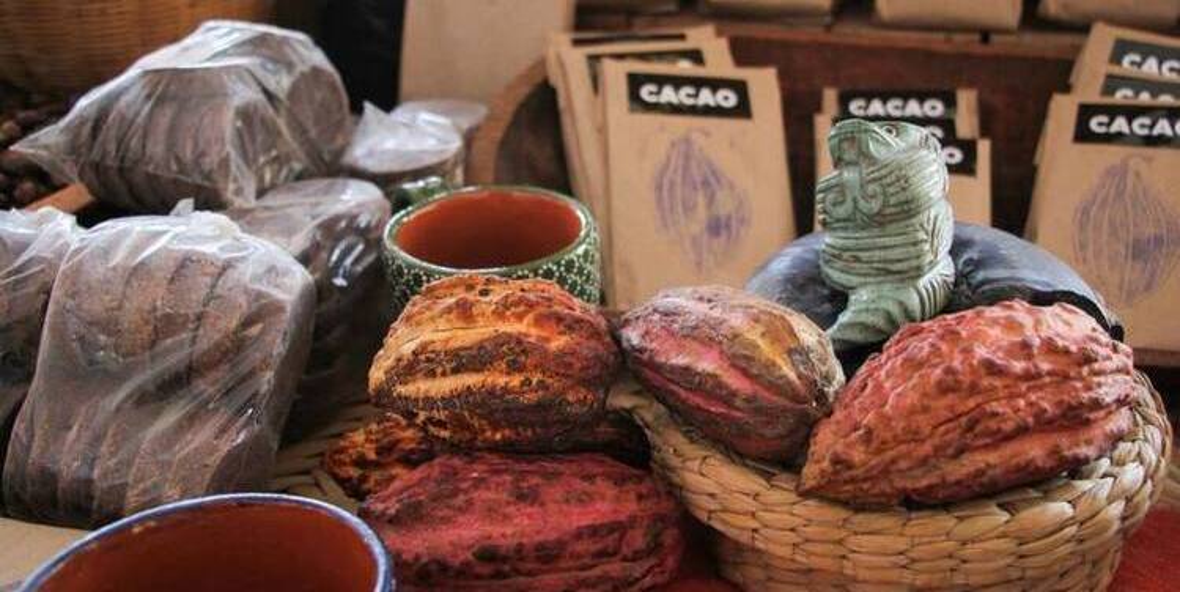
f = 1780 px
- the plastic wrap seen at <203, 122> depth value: 1.212 m
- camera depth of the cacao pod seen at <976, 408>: 0.871 m
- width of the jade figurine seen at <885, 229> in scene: 0.071 m
